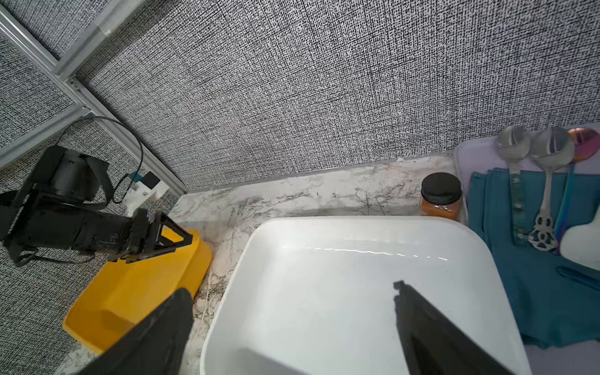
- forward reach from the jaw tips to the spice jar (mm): 182
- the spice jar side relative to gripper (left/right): right
